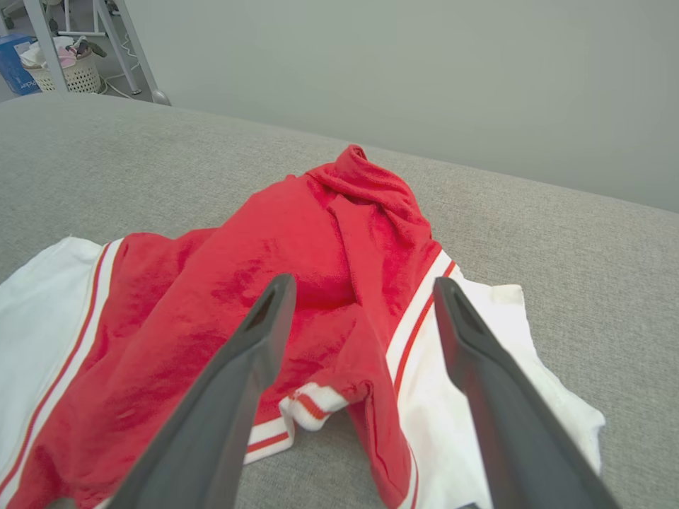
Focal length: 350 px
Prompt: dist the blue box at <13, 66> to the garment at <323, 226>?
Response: about 190.2 cm

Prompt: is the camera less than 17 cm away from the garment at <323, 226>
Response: no

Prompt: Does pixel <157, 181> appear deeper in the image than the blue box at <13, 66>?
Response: no

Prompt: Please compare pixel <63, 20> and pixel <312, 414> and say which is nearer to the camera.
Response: pixel <312, 414>

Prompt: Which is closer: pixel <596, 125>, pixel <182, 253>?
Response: pixel <182, 253>

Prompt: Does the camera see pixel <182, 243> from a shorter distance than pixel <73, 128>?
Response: yes

